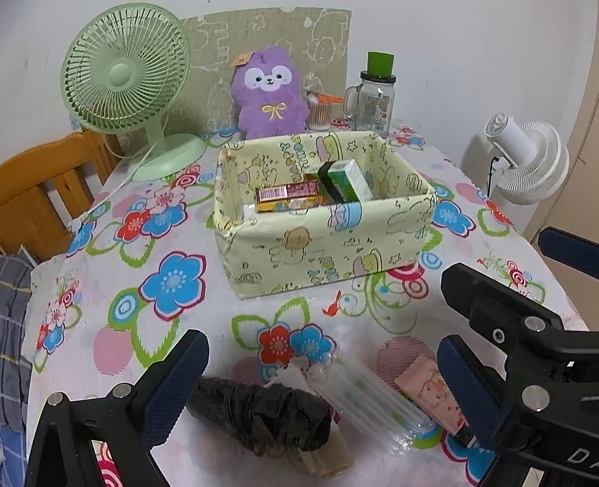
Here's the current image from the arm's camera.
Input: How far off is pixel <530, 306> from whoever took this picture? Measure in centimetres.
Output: It's about 6.1 centimetres away.
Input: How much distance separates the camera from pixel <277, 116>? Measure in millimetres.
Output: Approximately 472 millimetres.
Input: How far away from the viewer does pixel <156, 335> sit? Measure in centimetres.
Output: It's about 23.7 centimetres away.
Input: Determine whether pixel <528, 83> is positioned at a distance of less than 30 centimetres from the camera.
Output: No
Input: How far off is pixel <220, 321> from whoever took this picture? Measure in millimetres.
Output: About 250 millimetres from the camera.
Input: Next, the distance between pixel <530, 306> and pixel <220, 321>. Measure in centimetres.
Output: Roughly 24.6 centimetres.
